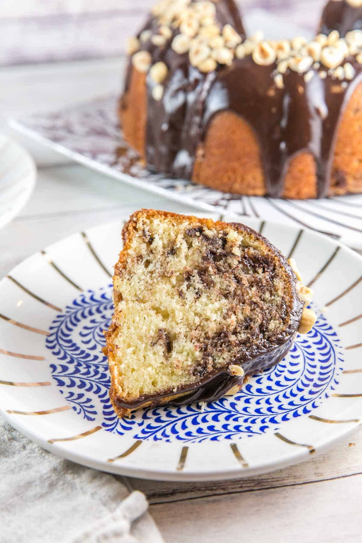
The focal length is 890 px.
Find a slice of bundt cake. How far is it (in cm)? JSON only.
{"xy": [198, 310], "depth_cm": 41.9}
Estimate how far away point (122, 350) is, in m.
0.41
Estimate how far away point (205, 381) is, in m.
0.40
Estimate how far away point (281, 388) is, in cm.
41.6
